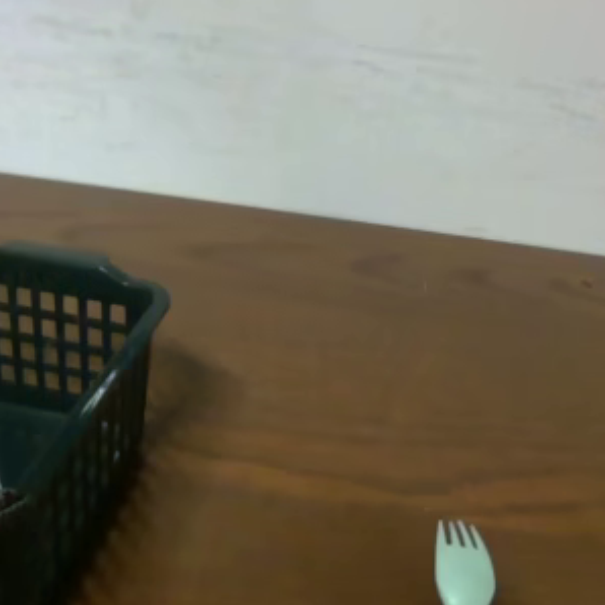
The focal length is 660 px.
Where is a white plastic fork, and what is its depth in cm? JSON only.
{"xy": [465, 573], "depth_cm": 28.5}
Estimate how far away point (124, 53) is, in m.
0.550
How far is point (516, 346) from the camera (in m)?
0.462
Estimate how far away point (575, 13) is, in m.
0.511
